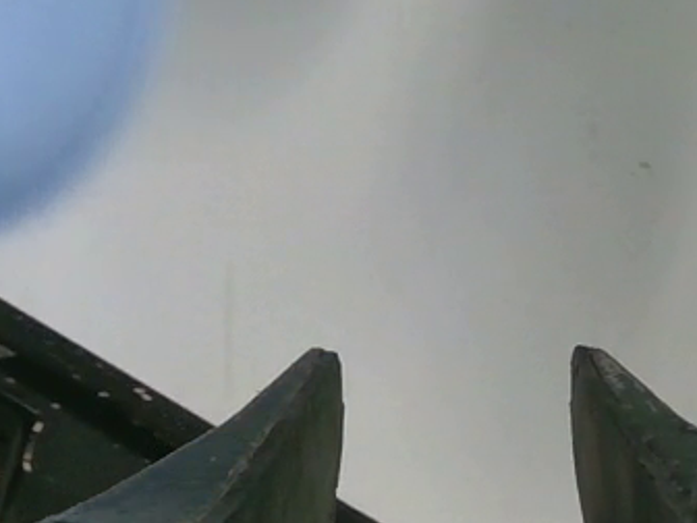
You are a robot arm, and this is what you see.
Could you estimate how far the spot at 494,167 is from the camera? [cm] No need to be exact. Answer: About 35cm
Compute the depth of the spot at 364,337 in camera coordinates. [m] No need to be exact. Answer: About 0.38m
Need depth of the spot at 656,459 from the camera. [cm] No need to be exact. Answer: About 9cm
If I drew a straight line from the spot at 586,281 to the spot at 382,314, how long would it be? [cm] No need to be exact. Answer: About 9cm
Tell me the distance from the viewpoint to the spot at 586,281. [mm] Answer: About 334mm
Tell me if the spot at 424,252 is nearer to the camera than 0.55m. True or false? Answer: True
